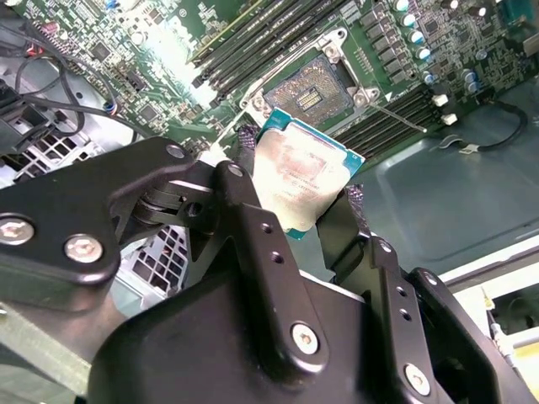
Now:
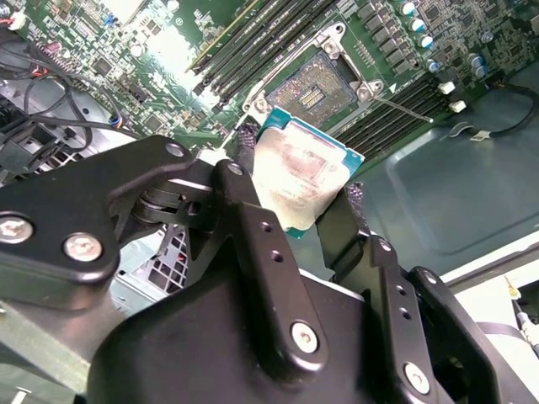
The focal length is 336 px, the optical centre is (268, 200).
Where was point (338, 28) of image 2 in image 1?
[339, 33]
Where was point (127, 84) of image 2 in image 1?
[125, 71]
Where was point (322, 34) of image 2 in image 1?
[325, 37]
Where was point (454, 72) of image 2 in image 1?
[448, 86]
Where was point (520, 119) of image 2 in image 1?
[507, 135]
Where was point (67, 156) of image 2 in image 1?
[57, 139]
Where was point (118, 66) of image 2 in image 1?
[116, 53]
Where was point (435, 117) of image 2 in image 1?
[428, 127]
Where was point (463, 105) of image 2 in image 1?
[454, 118]
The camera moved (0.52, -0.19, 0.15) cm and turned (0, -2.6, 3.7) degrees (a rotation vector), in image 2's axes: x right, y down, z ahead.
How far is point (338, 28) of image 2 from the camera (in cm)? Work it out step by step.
In image 1: (339, 33)
Lens distortion: small
With the camera's turn undone = (339, 33) rotated by (0, 2.6, -3.7) degrees = (344, 27)
Shift in x = 344 - 338 = 6 px, too small to triangulate
Depth ≈ 24.8 cm
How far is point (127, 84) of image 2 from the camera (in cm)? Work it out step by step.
In image 1: (125, 71)
Lens distortion: small
With the camera's turn undone = (125, 71) rotated by (0, 2.6, -3.7) degrees = (135, 82)
Shift in x = 135 - 127 = 8 px, too small to triangulate
Depth ≈ 27.8 cm
